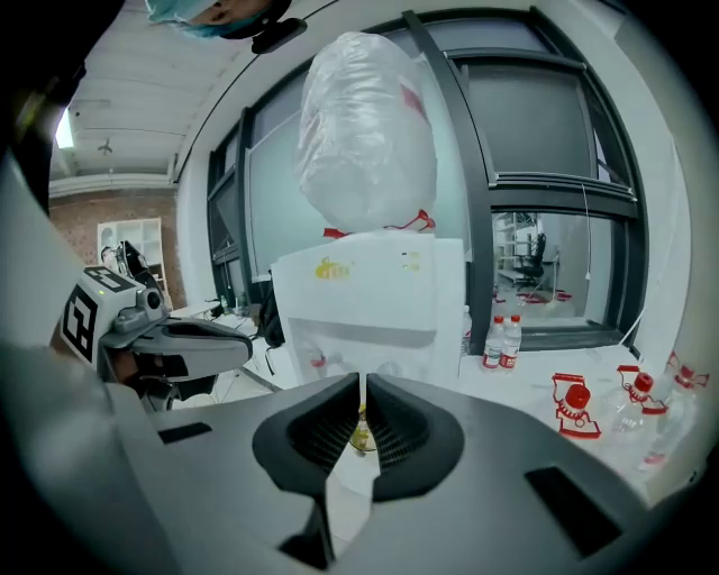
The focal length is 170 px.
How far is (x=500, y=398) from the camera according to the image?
1.492 ft

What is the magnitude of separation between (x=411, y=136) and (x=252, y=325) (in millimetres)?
1847

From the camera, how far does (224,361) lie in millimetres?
107

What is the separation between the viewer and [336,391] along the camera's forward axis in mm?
84

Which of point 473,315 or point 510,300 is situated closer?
point 473,315

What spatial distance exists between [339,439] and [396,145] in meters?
0.328

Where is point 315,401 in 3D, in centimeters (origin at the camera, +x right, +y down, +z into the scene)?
(-2.2, 5.5, 7.1)

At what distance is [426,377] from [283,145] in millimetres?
1831

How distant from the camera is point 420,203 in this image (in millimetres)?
263

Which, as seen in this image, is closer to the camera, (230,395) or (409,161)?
(409,161)

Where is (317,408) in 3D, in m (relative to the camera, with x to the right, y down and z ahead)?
(-0.020, 0.055, 0.067)

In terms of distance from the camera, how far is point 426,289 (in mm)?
187

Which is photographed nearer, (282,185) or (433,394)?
(433,394)

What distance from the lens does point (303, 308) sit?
11.09 inches

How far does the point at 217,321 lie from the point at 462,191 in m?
2.712

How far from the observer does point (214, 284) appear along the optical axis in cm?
210.9

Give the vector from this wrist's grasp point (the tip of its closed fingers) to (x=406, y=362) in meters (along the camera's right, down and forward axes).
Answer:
(0.079, 0.066, 0.148)

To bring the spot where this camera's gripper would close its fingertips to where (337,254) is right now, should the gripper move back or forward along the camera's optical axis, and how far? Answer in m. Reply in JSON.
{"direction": "forward", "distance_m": 0.126}

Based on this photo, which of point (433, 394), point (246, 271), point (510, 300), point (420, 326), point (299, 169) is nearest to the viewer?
point (433, 394)

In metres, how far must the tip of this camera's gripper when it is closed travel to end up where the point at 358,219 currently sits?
0.246

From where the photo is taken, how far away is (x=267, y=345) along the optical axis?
1.089 m

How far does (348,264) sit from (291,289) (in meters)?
0.127

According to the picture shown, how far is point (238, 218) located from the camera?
1456 millimetres

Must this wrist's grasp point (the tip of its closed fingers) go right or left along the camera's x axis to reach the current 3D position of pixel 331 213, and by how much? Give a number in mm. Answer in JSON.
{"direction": "left", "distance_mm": 47}

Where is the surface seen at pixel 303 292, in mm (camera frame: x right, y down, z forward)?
(-95, 7, 273)

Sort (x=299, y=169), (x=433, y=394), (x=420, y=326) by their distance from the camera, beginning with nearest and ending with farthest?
1. (x=433, y=394)
2. (x=420, y=326)
3. (x=299, y=169)

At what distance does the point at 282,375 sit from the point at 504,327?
130.7 cm
